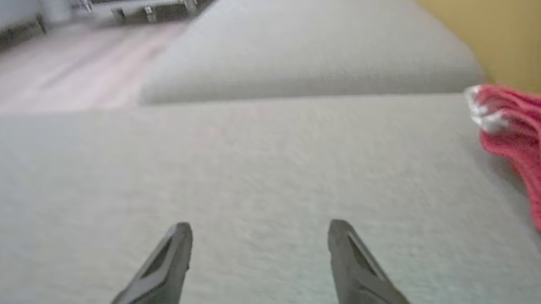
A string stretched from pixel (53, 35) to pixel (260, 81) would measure 280.5 cm.
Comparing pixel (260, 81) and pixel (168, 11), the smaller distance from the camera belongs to pixel (260, 81).
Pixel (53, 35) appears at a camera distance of 265.5 cm.
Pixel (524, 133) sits 20.9 cm from the camera.
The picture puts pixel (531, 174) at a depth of 19.4 cm.
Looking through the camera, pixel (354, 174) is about 23.1 cm away.
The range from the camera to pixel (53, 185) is 23.8 cm.
